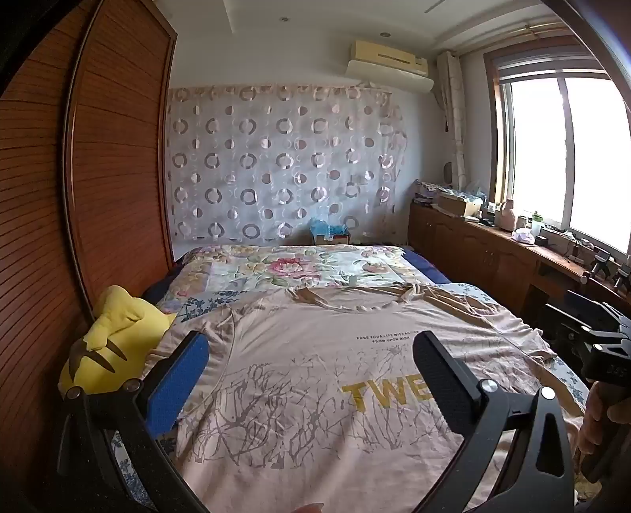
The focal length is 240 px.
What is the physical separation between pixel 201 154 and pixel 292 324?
192.0 centimetres

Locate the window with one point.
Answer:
[561,158]

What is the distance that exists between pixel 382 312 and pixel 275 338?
0.188m

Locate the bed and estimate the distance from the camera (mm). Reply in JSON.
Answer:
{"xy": [300, 265], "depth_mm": 1222}

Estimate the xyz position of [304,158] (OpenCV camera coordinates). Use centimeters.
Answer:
(-9.0, -82.3, 194.0)

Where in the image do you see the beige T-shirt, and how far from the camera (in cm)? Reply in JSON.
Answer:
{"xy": [316, 380], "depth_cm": 25.7}

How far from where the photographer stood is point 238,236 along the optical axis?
6.688ft

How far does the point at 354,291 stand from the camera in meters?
0.470

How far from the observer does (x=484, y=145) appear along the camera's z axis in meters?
1.633

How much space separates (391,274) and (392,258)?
10.03 inches

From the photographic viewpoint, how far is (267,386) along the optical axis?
0.247 m

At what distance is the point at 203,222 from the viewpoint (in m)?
1.949

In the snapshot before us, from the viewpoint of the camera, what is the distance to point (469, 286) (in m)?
0.510

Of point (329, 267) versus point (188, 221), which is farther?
point (188, 221)

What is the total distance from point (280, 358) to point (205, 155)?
197.2cm

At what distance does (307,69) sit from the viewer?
1676mm

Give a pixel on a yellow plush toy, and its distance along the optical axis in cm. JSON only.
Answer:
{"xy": [114, 344], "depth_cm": 36.7}

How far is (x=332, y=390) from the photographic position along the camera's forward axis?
241mm

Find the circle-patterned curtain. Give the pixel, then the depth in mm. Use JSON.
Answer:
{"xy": [276, 165], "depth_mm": 1920}

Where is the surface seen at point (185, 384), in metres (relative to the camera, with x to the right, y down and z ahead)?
(-0.050, 0.049, 0.076)

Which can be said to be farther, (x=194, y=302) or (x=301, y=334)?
(x=194, y=302)

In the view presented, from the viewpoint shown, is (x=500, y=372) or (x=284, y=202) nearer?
(x=500, y=372)
